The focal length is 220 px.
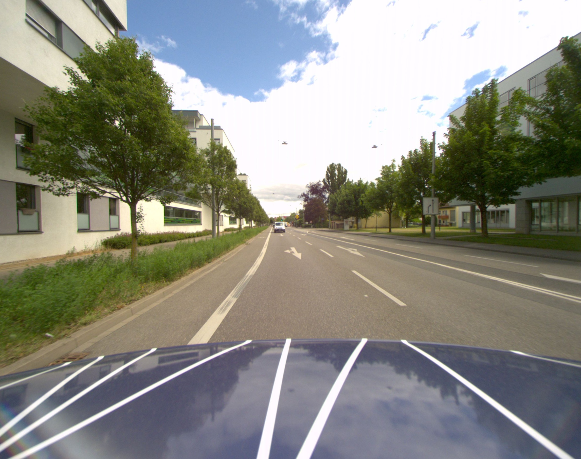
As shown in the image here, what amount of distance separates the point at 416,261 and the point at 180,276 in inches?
358

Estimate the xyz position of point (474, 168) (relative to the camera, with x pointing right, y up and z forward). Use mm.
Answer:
(13031, 4352, 15955)

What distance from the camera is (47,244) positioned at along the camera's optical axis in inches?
436

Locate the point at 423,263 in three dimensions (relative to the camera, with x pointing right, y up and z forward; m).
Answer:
(5.41, -1.39, 9.16)

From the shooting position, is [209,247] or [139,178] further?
[209,247]

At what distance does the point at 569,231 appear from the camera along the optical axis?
72.2 ft

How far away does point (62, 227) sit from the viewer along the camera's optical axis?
11.8 m

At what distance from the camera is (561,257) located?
1056 centimetres

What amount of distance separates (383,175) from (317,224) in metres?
45.3

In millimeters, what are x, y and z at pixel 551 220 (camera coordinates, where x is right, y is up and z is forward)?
(25260, 887, 21843)

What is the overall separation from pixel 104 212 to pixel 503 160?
27.5m

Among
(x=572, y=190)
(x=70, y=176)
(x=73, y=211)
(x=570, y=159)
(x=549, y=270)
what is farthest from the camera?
(x=572, y=190)

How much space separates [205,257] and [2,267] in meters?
8.83

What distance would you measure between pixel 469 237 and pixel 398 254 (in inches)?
615

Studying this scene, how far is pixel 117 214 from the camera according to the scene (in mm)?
16180

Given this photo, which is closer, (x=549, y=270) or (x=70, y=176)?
(x=70, y=176)

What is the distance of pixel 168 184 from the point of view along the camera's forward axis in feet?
24.9

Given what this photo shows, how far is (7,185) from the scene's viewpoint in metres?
9.44

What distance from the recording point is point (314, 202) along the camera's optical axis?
7974 cm

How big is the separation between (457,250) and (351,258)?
872 centimetres

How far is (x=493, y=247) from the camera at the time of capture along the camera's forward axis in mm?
14892

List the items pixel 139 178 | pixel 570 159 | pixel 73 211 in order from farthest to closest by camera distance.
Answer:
1. pixel 73 211
2. pixel 570 159
3. pixel 139 178

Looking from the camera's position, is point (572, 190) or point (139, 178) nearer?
point (139, 178)
